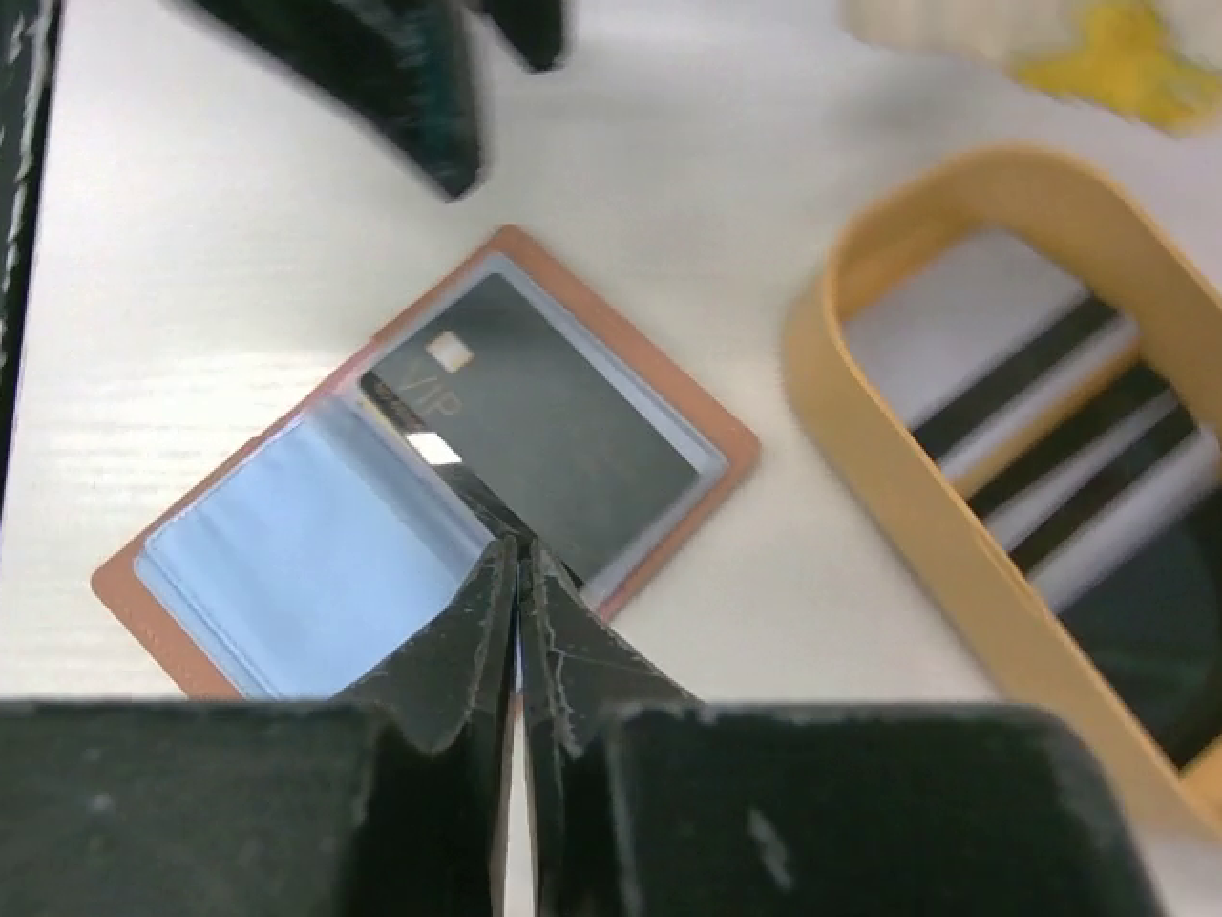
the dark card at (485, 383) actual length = 9 cm
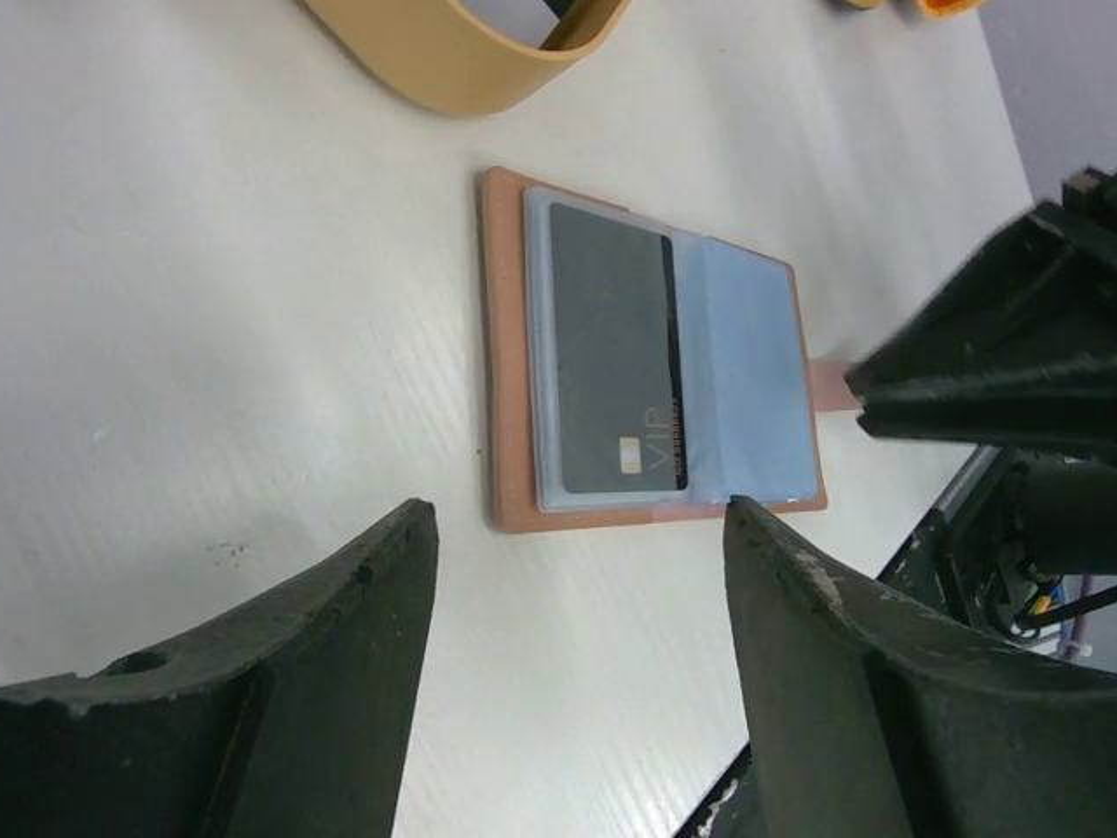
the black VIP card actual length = 9 cm
